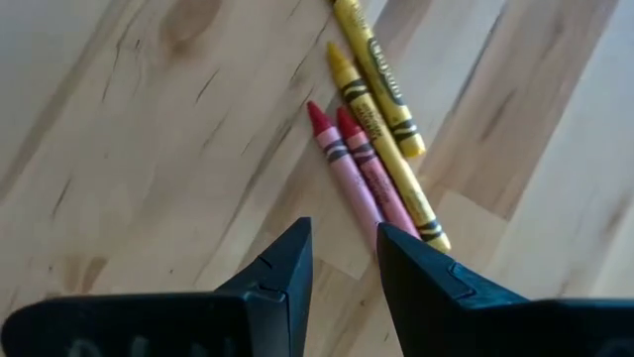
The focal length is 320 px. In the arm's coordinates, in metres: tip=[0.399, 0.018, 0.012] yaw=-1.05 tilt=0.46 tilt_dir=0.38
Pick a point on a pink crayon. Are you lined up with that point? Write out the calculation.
Pink crayon: at (344, 168)
Spot straight below the gripper: (346, 230)
Gap right in the image ~ -0.001 m
Gap up in the image ~ 0.025 m
Image right, in the arm's axes = (cos(yaw), sin(yaw)) = (cos(-1.05), sin(-1.05)) = (0.498, -0.867)
Image up, in the arm's axes = (-sin(yaw), cos(yaw)) = (0.867, 0.498)
Move = gap right * image right + gap up * image up = -0.001 * (0.498, -0.867) + 0.025 * (0.867, 0.498) = (0.021, 0.013) m
New position = tip + move = (0.399, 0.018) + (0.021, 0.013) = (0.420, 0.031) m
Length of the move = sqrt(0.021**2 + 0.013**2) = 0.025 m
Lined up (within 0.02 m)? 0.025 >= 0.02, so no
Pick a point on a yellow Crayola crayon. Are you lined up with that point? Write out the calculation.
Yellow Crayola crayon: at (370, 49)
Spot straight below the gripper: (346, 230)
Gap right in the image ~ 0.010 m
Gap up in the image ~ 0.074 m
Image right, in the arm's axes = (cos(yaw), sin(yaw)) = (cos(-1.05), sin(-1.05)) = (0.498, -0.867)
Image up, in the arm's axes = (-sin(yaw), cos(yaw)) = (0.867, 0.498)
Move = gap right * image right + gap up * image up = 0.010 * (0.498, -0.867) + 0.074 * (0.867, 0.498) = (0.069, 0.028) m
New position = tip + move = (0.399, 0.018) + (0.069, 0.028) = (0.468, 0.046) m
Length of the move = sqrt(0.069**2 + 0.028**2) = 0.074 m
Lined up (within 0.02 m)? 0.074 >= 0.02, so no
